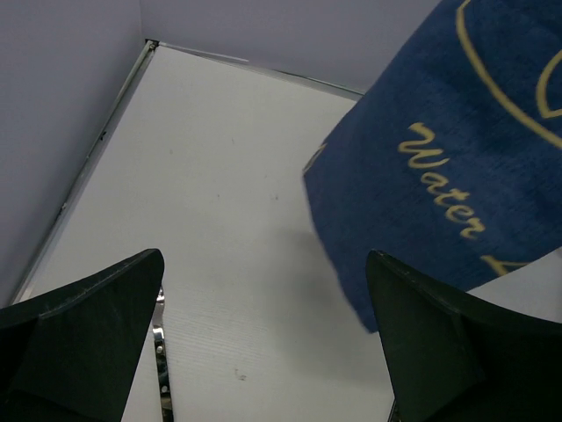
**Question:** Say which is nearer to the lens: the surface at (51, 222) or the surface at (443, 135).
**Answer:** the surface at (443, 135)

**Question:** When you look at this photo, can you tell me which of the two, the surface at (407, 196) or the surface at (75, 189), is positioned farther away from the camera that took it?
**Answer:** the surface at (75, 189)

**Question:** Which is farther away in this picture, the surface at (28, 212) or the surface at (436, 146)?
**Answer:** the surface at (28, 212)

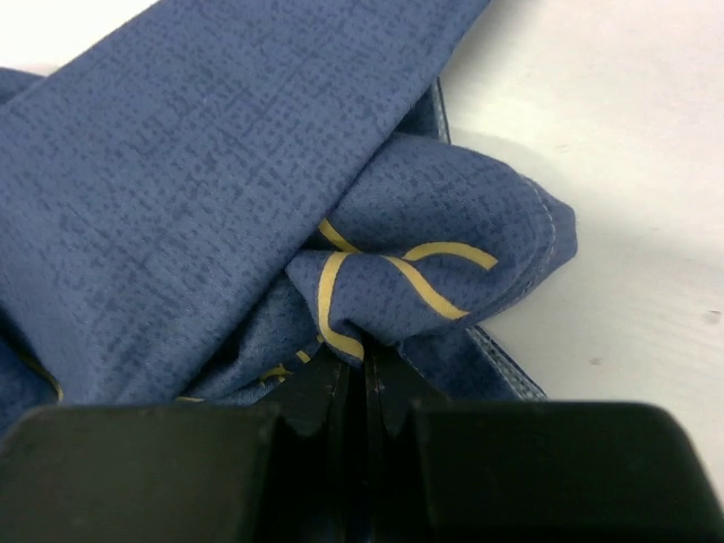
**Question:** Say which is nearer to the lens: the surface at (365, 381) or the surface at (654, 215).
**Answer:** the surface at (365, 381)

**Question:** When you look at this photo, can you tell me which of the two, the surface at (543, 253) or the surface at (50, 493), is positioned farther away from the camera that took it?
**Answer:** the surface at (543, 253)

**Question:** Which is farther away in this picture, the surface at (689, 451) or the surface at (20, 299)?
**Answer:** the surface at (20, 299)

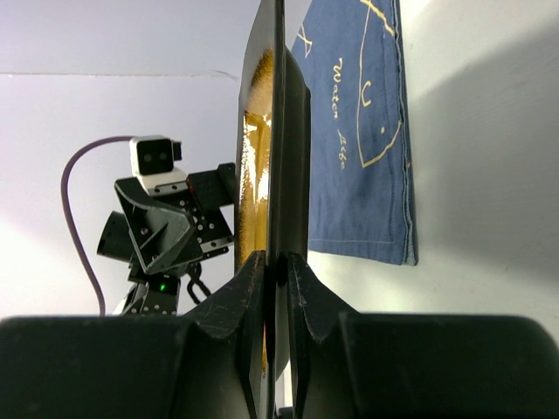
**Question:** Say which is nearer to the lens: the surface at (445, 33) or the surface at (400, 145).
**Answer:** the surface at (445, 33)

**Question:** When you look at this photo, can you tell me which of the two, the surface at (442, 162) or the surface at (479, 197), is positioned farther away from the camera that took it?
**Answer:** the surface at (442, 162)

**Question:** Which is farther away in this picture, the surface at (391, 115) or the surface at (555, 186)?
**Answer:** the surface at (391, 115)

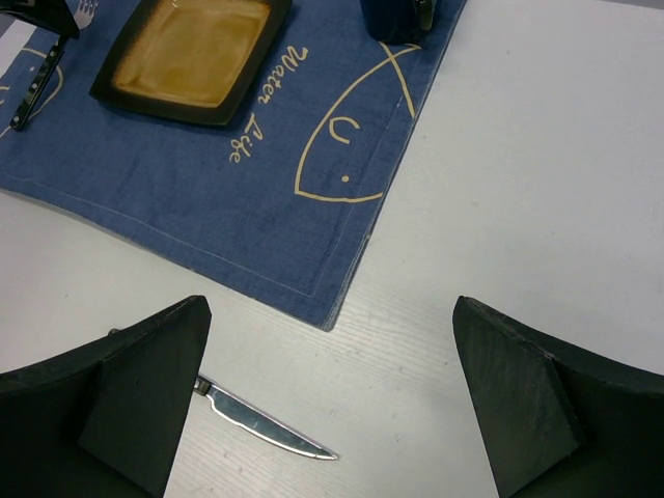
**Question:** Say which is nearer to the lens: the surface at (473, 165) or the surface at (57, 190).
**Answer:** the surface at (473, 165)

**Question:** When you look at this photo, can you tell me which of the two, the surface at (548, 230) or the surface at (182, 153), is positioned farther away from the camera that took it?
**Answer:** the surface at (182, 153)

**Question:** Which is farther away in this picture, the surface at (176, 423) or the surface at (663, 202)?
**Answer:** the surface at (663, 202)

